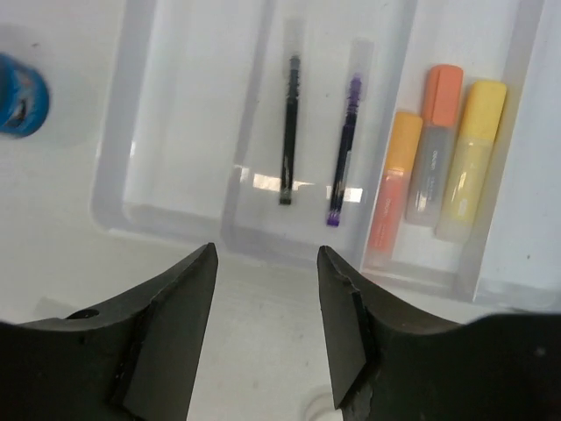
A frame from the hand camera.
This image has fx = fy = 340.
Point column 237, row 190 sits 0.275 metres from the camera.
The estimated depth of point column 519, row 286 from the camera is 0.261 metres.
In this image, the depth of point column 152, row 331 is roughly 0.078 metres.
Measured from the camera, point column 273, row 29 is 0.265 metres away.
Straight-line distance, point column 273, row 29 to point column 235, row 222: 0.154 metres.
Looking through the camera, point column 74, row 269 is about 0.291 metres away.
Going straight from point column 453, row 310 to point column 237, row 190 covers 0.196 metres.
